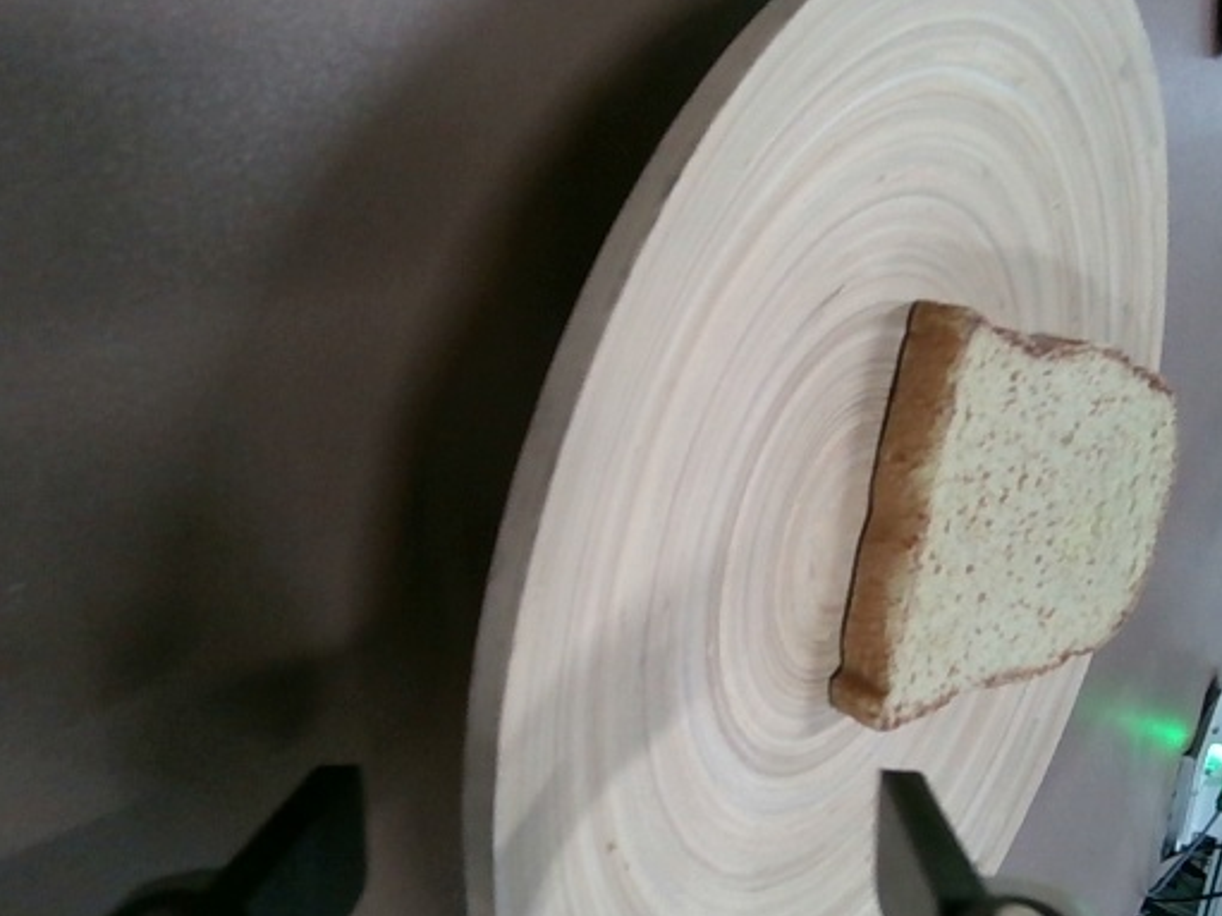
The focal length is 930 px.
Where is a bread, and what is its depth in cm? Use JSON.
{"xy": [1022, 474], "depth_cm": 27.1}
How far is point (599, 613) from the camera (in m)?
0.158
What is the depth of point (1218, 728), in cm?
107.2
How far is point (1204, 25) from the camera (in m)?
0.453
